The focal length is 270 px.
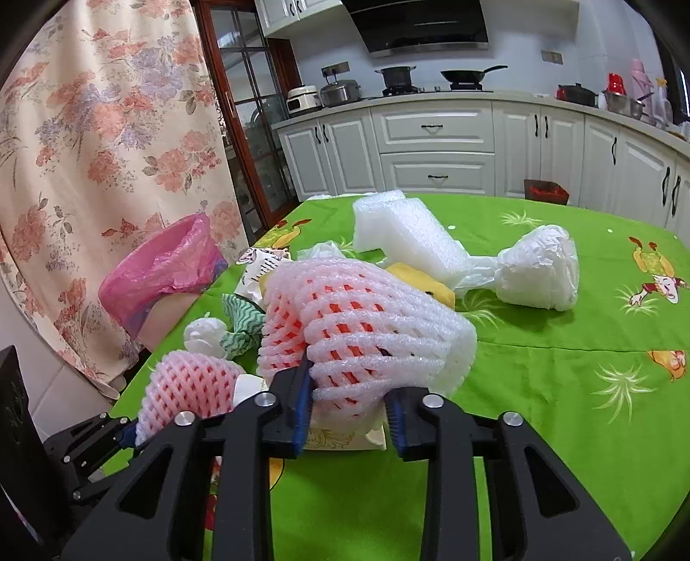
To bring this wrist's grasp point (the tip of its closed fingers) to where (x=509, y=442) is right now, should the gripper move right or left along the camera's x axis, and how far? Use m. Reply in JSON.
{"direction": "right", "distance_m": 0.045}

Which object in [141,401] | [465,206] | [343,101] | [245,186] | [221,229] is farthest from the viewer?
[245,186]

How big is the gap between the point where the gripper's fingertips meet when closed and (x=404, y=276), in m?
0.086

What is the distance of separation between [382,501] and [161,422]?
0.142m

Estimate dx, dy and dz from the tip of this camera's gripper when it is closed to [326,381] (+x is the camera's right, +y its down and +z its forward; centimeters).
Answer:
(-0.9, -0.1, -3.5)

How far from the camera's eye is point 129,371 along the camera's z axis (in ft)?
1.421

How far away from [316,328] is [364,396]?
0.104ft

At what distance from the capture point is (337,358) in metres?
0.096

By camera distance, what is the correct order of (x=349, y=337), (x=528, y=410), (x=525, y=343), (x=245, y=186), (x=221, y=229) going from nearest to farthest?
(x=349, y=337) < (x=528, y=410) < (x=525, y=343) < (x=221, y=229) < (x=245, y=186)

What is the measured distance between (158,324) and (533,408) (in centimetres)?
42.3

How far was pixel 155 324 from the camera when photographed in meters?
0.294

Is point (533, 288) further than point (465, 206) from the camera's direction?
No

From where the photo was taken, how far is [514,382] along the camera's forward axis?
0.510 feet

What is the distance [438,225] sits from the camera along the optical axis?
0.204 metres

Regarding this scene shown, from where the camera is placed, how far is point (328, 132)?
1.607 m

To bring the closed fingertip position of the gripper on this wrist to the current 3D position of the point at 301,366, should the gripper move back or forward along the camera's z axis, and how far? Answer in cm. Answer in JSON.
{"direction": "back", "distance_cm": 3.0}

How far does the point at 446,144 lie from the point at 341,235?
137.0 cm

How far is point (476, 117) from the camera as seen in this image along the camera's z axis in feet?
3.775

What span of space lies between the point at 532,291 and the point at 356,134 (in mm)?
1686

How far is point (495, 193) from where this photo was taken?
1390 millimetres

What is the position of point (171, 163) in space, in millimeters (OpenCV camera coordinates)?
(-439, -304, 509)

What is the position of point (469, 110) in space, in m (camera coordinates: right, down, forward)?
(0.693, -0.985, 1.147)

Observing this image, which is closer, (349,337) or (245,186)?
(349,337)

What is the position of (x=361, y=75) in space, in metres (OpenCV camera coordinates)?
(0.121, -1.696, 1.658)

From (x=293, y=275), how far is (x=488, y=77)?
6.933 feet

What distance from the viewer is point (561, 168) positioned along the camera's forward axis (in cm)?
106.2

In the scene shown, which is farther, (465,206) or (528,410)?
(465,206)
